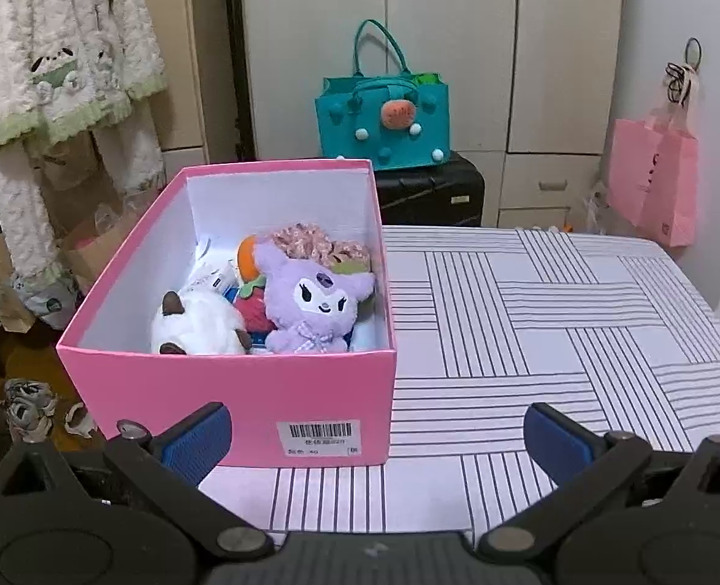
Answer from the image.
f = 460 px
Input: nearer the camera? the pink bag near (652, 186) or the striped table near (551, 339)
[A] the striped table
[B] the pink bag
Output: [A]
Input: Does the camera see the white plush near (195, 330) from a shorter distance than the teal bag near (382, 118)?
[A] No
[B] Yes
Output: [B]
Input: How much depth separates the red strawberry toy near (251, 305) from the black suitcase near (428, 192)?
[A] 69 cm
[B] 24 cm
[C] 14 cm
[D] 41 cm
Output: [A]
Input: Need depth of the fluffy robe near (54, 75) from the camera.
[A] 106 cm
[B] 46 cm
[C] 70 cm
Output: [C]
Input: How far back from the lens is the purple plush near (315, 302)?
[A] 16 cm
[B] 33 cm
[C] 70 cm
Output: [B]
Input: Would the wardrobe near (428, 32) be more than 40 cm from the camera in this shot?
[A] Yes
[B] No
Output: [A]
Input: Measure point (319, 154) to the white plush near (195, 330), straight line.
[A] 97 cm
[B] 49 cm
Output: [A]
